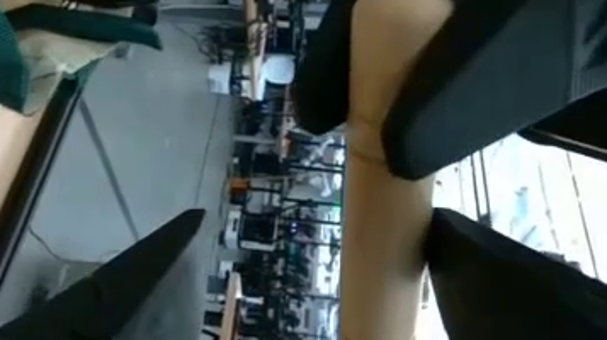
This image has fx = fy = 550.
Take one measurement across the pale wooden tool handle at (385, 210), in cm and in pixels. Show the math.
Physical size ≈ 1.5 cm
Opposite edges: (343, 207), (428, 215)
Size in pixels = √((428 − 343)² + (215 − 207)²) = 85 px
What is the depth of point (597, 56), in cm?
9.8
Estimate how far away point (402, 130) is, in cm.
8.4
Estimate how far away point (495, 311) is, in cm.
7.9
